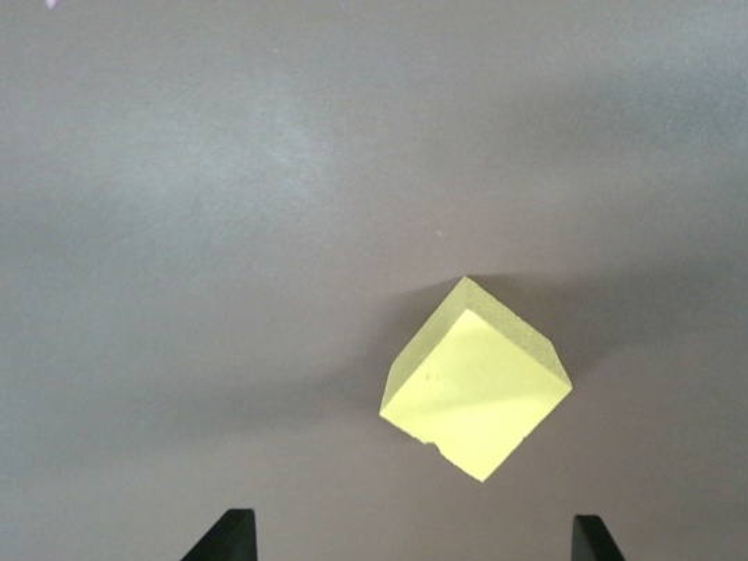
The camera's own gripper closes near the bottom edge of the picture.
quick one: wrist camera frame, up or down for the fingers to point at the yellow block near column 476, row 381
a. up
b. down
a
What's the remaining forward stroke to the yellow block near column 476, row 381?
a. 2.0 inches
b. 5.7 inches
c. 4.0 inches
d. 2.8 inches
d
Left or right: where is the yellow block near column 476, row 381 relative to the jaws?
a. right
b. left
a
